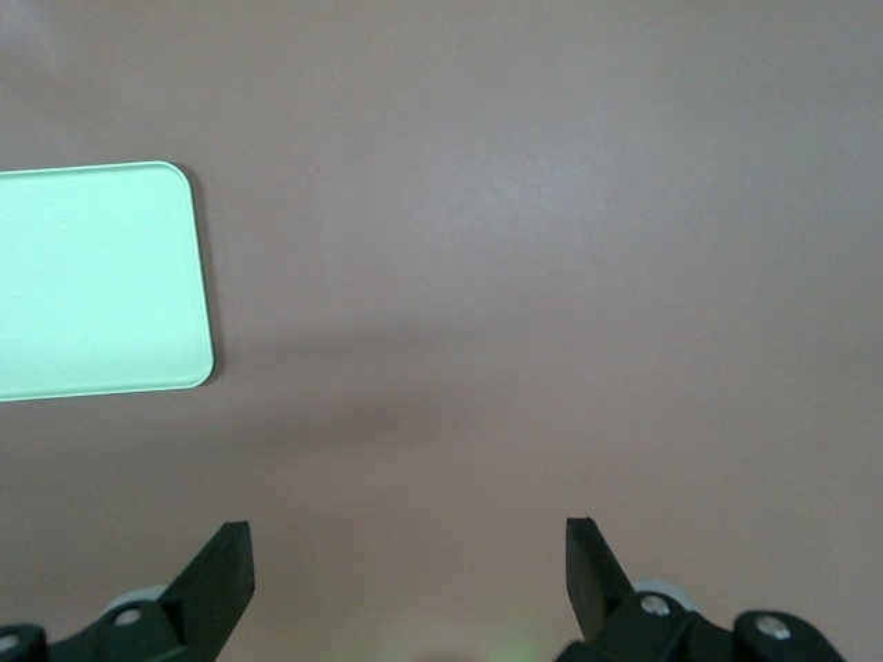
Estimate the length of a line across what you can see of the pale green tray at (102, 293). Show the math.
True size ≈ 26.5 cm
Edge pixels: (91, 167), (107, 391)
Size in pixels = √((107 - 91)² + (391 - 167)²) = 225 px
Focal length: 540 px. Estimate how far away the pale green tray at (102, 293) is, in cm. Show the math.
Depth = focal length × true size / size in pixels = 540 × 26.5 / 225 = 63.6 cm
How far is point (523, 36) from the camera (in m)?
0.593
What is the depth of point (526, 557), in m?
0.690
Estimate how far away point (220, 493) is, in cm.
67.4
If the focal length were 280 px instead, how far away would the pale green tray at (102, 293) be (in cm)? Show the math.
Depth = focal length × true size / size in pixels = 280 × 26.5 / 225 = 33.0 cm
